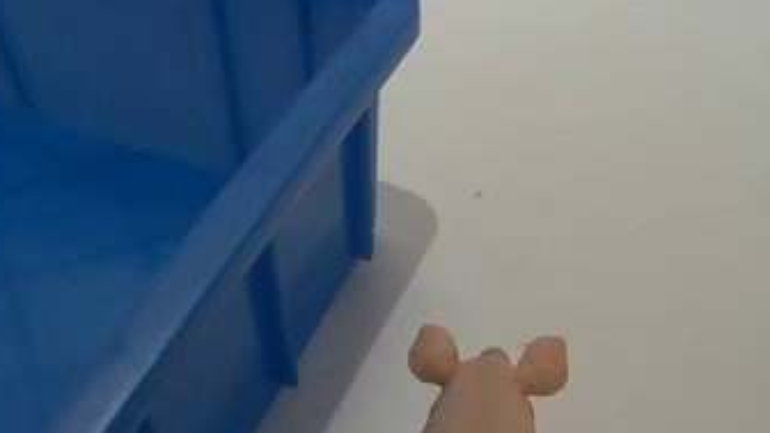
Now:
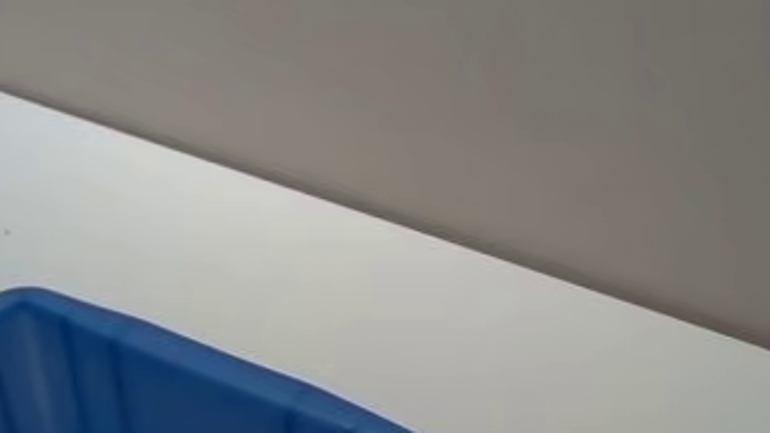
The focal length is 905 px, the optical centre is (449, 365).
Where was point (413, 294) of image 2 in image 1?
out of view
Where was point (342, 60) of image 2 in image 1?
out of view
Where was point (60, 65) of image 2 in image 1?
out of view
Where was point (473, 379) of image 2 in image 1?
out of view
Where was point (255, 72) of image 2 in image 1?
out of view
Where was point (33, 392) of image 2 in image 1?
out of view
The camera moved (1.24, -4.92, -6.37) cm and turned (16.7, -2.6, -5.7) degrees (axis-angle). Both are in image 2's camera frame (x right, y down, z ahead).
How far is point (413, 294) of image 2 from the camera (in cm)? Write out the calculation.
Same point in image 1: out of view, so can't triangulate
Estimated depth ≈ 48.1 cm
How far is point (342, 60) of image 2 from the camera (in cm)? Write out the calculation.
Same point in image 1: out of view, so can't triangulate
Estimated depth ≈ 52.9 cm
